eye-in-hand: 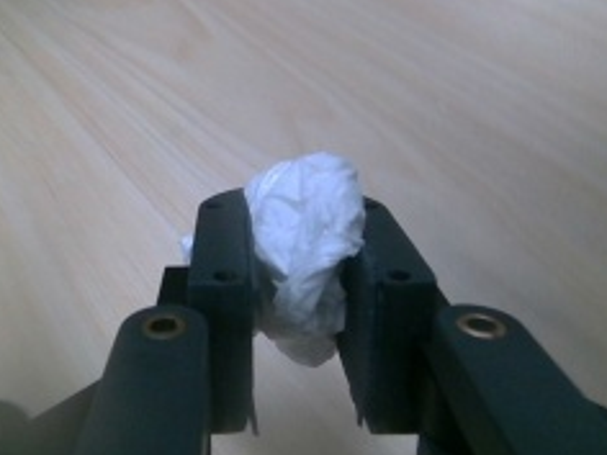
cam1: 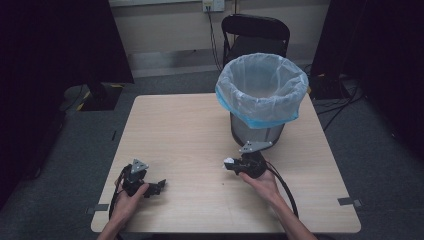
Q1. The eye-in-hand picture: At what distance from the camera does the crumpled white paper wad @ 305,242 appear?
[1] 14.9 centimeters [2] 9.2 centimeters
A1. 2

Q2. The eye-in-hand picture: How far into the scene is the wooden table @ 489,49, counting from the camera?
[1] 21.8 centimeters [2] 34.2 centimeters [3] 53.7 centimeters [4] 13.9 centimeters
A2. 1

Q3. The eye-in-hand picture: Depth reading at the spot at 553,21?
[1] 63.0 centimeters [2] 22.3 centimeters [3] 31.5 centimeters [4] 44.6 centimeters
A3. 2

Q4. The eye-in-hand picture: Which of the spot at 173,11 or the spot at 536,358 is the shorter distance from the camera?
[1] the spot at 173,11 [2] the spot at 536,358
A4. 2

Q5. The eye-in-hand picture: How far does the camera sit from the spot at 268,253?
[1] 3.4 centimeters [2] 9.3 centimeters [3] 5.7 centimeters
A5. 2

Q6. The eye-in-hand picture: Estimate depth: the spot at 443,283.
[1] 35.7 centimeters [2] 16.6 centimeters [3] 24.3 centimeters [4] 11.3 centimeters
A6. 2

